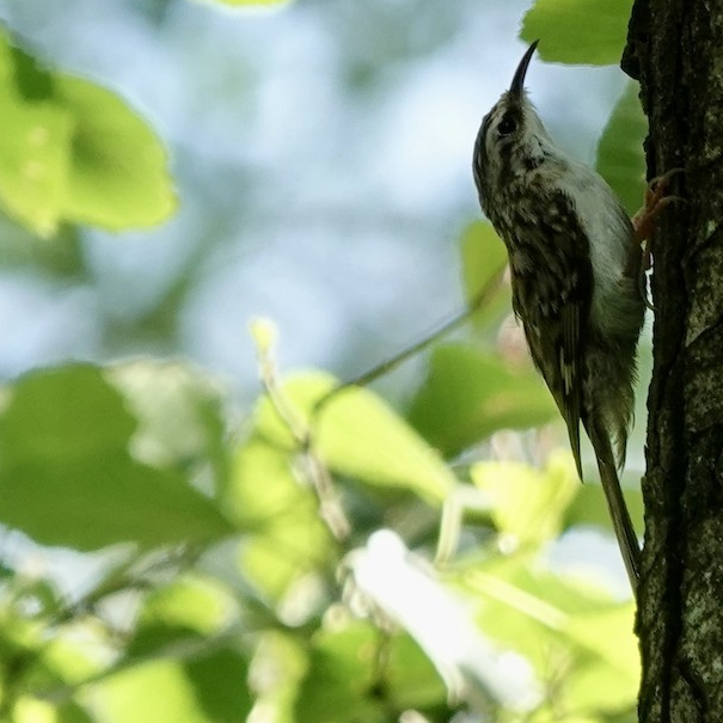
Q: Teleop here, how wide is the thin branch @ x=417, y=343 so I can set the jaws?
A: Roughly 3mm
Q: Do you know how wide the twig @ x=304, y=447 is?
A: Roughly 4mm
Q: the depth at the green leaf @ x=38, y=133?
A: Roughly 546mm
